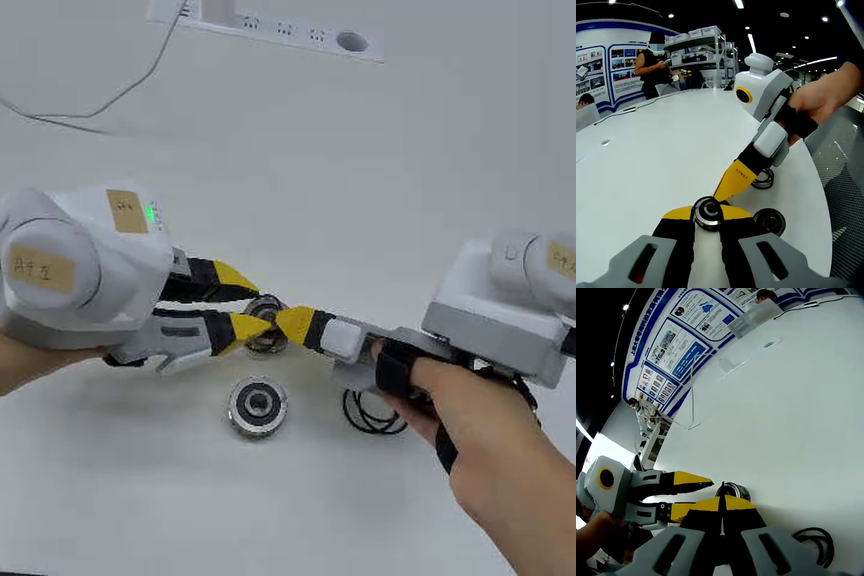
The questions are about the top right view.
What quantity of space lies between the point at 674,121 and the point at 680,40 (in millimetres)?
2358

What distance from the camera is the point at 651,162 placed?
230 mm

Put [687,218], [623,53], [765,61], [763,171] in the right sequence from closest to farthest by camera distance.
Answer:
1. [687,218]
2. [765,61]
3. [763,171]
4. [623,53]

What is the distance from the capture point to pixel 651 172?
203 millimetres

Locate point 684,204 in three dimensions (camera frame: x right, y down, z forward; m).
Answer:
(-0.047, 0.082, 0.153)

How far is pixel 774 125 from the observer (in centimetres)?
10.9

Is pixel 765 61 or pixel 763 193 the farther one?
pixel 763 193

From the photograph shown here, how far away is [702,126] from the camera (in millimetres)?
390

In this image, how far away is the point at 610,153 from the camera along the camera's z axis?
247mm

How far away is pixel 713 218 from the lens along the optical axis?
119 mm

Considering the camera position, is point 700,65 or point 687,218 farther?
point 700,65

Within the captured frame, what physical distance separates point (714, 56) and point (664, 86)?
4.725 ft

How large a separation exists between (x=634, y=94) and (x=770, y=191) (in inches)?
99.88

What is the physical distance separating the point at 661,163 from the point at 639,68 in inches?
58.42

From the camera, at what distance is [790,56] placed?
156.31 inches

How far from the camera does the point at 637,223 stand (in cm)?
11.5

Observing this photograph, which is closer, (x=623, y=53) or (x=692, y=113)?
(x=692, y=113)

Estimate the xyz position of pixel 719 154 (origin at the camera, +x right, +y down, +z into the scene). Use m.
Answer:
(-0.002, 0.021, 0.260)

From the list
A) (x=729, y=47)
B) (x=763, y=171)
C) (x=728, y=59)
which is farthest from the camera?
(x=728, y=59)

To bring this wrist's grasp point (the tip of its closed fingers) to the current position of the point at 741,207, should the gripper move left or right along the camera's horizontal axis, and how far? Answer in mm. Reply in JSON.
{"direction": "right", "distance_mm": 40}

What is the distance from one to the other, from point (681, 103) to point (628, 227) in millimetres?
745

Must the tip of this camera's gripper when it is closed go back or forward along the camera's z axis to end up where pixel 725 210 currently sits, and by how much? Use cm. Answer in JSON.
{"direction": "back", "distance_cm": 1.9}

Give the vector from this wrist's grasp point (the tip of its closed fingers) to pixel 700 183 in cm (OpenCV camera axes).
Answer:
(-2.0, -0.1, 7.6)

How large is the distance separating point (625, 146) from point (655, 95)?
49.98 inches

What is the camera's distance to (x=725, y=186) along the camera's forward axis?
0.123m

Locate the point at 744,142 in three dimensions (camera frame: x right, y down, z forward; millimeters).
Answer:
(59, -4, 307)

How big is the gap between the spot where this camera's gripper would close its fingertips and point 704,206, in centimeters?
2.2
